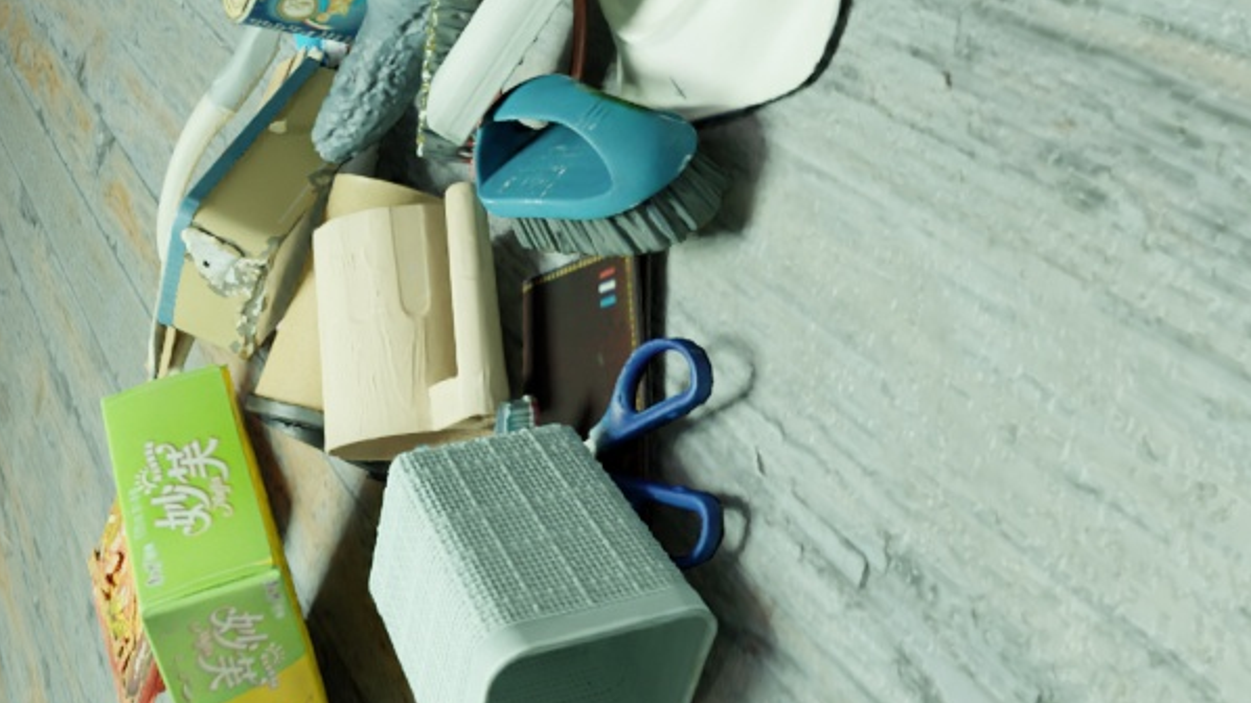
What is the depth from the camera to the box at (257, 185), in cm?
100.9
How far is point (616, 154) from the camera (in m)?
0.731
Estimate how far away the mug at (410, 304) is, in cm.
85.9
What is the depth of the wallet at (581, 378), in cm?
79.3
